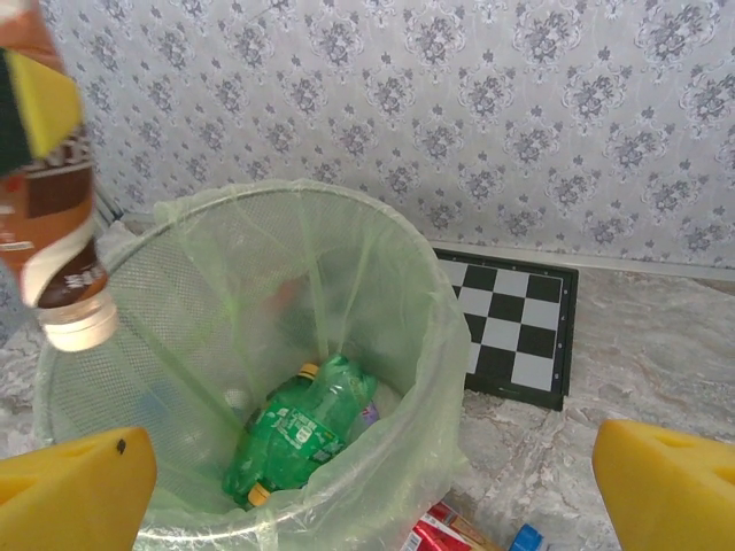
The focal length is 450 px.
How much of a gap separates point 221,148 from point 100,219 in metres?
0.359

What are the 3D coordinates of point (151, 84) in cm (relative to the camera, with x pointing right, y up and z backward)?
(-31.4, 27.6, -64.1)

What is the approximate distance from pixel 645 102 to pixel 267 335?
1.577 ft

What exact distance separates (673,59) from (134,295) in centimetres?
55.0

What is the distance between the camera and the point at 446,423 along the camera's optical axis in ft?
0.765

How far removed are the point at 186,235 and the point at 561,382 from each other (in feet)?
1.316

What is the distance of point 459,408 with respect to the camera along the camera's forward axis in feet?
0.791

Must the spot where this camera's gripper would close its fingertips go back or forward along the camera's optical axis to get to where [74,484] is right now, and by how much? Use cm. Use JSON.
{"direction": "back", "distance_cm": 2.3}

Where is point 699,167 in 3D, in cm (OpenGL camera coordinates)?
(38.6, 12.7, -51.7)

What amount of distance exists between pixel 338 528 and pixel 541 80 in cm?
48.6

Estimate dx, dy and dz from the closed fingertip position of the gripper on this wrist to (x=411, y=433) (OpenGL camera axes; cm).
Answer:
(2.0, -4.3, -13.0)

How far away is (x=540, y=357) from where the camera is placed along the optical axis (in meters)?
0.501

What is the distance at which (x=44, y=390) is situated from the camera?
10.57 inches

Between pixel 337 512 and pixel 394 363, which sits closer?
pixel 337 512

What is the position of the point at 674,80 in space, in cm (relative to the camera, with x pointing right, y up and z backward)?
(31.4, 20.1, -45.7)

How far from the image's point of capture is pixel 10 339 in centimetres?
69.3

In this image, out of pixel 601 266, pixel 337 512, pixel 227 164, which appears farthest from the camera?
pixel 227 164

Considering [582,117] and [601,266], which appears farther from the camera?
[601,266]

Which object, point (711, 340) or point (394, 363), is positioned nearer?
point (394, 363)

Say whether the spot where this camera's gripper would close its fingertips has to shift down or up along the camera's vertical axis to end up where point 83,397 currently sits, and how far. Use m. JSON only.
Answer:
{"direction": "down", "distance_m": 0.046}

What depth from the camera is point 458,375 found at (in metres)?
0.242

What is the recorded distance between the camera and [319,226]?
0.387m

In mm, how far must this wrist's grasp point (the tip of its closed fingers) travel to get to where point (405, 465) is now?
139

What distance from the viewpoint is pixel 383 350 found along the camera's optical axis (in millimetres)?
499

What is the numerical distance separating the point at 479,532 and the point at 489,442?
0.107 m

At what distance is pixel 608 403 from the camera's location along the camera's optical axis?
49.6 cm

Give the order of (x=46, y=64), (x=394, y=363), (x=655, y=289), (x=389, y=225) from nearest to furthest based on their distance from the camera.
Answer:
1. (x=46, y=64)
2. (x=389, y=225)
3. (x=394, y=363)
4. (x=655, y=289)
